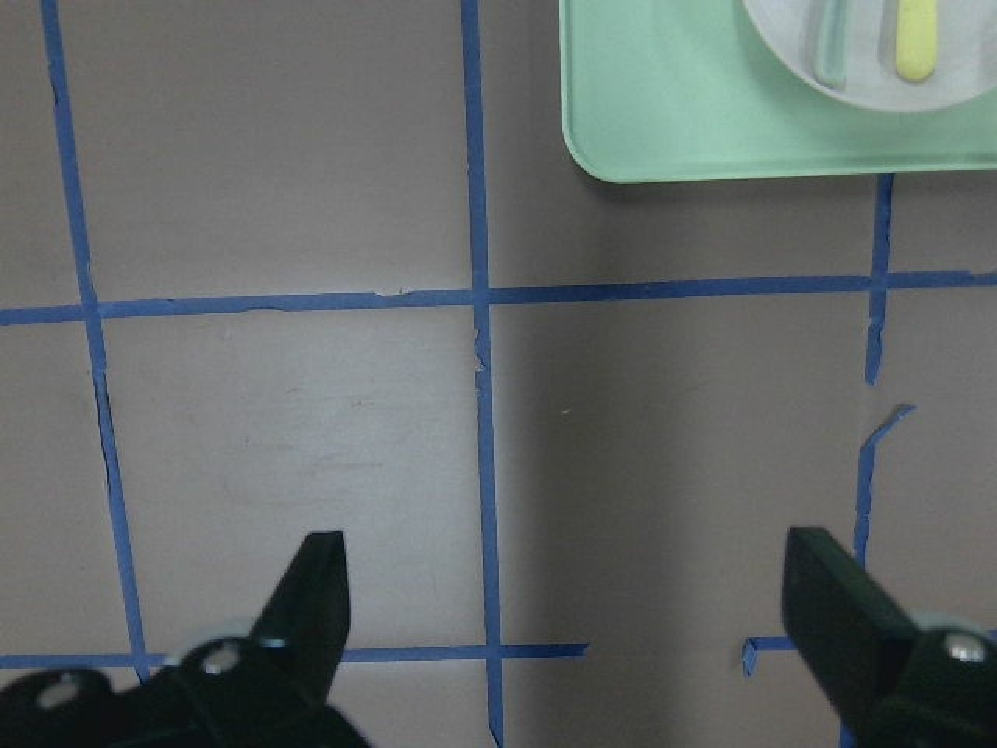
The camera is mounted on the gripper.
Hey, is the white plate seen at (787, 24) within 80cm of your fingertips right now? Reply YES or NO.
YES.
